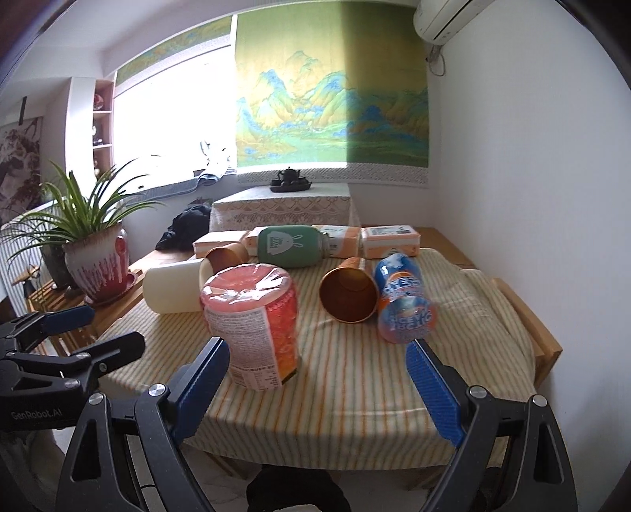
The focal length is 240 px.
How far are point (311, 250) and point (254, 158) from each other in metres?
1.601

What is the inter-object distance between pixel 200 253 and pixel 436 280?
46.2cm

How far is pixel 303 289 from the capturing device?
381 millimetres

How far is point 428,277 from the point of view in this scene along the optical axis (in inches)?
15.34

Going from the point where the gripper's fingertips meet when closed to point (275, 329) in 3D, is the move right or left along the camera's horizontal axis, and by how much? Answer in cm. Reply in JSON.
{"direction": "left", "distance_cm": 3.3}

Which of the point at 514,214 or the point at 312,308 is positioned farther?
the point at 514,214

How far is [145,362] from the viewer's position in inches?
8.90

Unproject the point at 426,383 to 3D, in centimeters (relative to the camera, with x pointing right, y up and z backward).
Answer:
(4.5, -4.5, -8.6)

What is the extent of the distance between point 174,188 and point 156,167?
3.621 feet

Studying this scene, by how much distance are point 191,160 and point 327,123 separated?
1745 millimetres

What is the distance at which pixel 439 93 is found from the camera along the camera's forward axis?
4.166 ft

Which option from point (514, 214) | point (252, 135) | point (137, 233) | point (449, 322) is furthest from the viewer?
point (137, 233)

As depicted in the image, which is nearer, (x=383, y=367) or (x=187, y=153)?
(x=383, y=367)

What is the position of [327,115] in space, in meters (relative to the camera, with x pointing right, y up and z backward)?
(0.082, 1.138, -1.487)

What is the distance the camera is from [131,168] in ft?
6.624

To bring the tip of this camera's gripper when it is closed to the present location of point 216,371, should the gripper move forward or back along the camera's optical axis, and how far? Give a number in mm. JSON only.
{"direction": "back", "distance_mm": 34}

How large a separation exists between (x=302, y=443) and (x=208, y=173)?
1.983m

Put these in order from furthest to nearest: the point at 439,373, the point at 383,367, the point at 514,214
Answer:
the point at 514,214, the point at 383,367, the point at 439,373

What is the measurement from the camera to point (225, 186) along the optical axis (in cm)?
178.0

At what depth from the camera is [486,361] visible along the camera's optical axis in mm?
208

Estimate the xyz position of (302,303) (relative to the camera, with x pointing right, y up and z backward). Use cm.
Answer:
(-2.0, -4.4, -34.5)

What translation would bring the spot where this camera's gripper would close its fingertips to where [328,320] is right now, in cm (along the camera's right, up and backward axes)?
(1.5, -2.4, -17.8)

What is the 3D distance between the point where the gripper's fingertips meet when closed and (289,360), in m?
0.097

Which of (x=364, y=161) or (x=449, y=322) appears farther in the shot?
(x=364, y=161)

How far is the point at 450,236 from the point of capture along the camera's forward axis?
1.491 meters

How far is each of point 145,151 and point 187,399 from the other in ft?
11.334

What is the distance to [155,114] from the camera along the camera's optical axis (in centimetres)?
203.4
